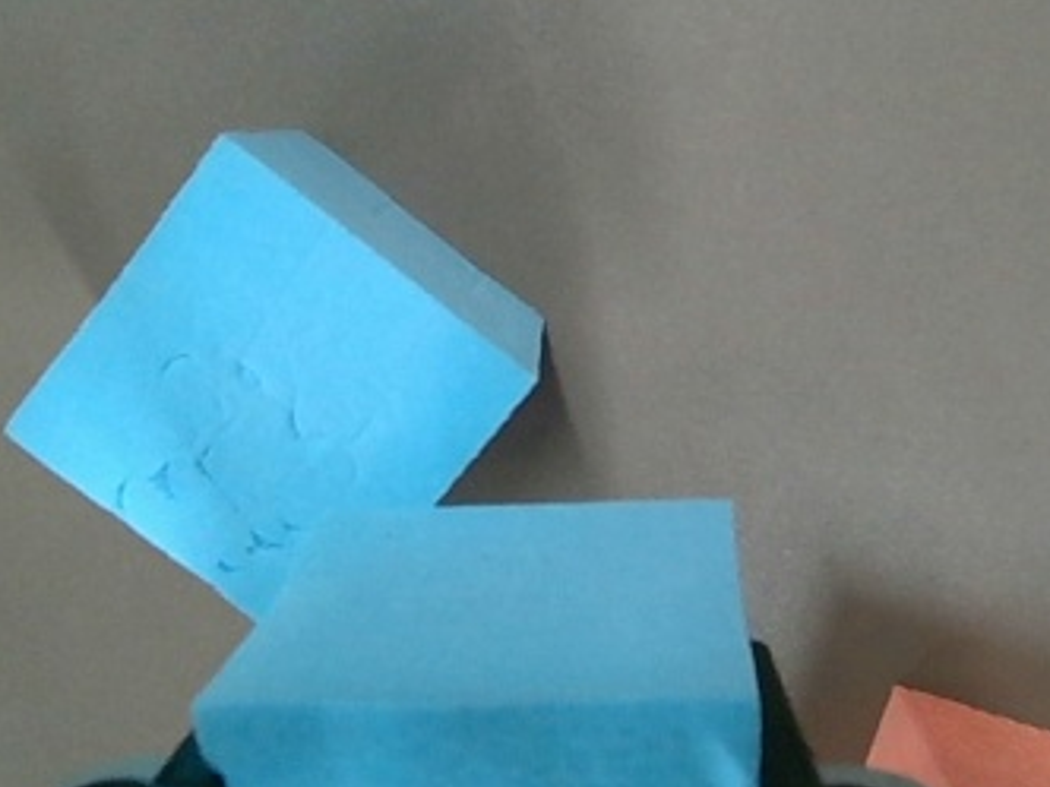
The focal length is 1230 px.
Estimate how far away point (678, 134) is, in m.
0.244
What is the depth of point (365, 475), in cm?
19.0
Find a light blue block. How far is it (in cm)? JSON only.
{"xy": [485, 734], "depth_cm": 11.9}
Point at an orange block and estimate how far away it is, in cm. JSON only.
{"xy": [1004, 775], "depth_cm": 23.0}
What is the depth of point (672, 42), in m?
0.242
